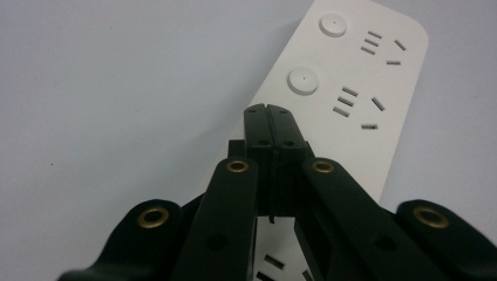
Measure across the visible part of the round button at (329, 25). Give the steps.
True span ~ 1.5 cm
Endpoints: (320, 25), (346, 25)
Span in the image = 346 - 320 = 26 px
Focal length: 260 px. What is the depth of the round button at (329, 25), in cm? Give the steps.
Distance from the camera = focal length * true span / span in the image = 260 * 1.5 / 26 = 15.0 cm
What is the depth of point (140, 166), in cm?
13.4
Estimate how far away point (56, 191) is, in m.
0.127
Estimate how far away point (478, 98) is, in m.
0.167
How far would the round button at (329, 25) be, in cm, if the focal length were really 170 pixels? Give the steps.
Distance from the camera = focal length * true span / span in the image = 170 * 1.5 / 26 = 9.8 cm
